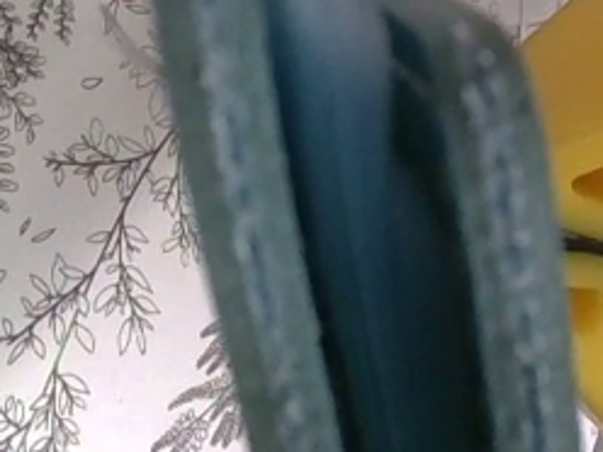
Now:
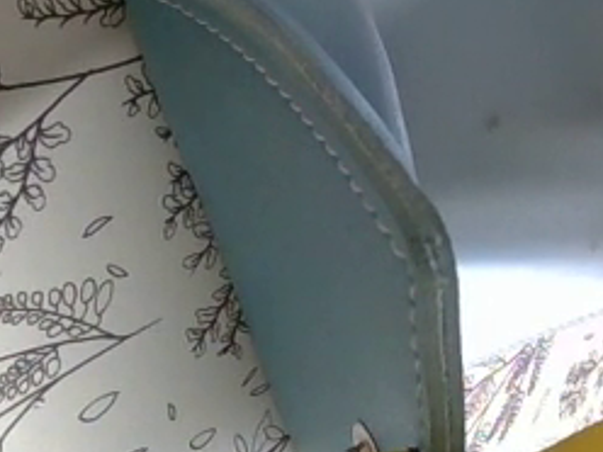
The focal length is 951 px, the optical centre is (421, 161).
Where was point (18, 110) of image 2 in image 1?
out of view
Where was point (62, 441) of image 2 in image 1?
out of view
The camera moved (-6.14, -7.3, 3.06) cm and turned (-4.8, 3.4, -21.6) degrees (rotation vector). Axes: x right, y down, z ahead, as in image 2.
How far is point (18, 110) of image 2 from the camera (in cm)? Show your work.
In image 1: out of view, so can't triangulate
Depth ≈ 11.8 cm
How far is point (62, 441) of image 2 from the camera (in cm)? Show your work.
In image 1: out of view, so can't triangulate
Depth ≈ 13.3 cm
